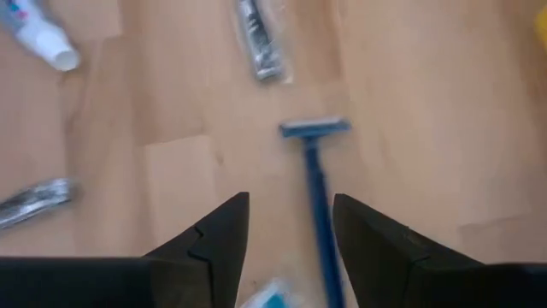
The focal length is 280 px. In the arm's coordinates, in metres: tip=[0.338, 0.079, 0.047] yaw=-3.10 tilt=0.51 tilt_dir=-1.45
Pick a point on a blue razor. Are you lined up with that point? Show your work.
Blue razor: pixel (314, 183)
Going straight down, the gripper lands at: (292, 200)
Gap right in the image ~ 0.013 m
Gap up in the image ~ 0.010 m
Image right, in the arm's axes = (cos(yaw), sin(yaw)) = (cos(-3.10), sin(-3.10)) = (-0.999, -0.042)
Image up, in the arm's axes = (-sin(yaw), cos(yaw)) = (0.042, -0.999)
Move = gap right * image right + gap up * image up = 0.013 * (-0.999, -0.042) + 0.010 * (0.042, -0.999) = (-0.013, -0.011) m
Target = tip + move = (0.338, 0.079) + (-0.013, -0.011) = (0.325, 0.068) m
Length of the move = sqrt((-0.013)**2 + (-0.011)**2) = 0.017 m
Lined up (within 0.02 m)? 0.017 < 0.02, so yes
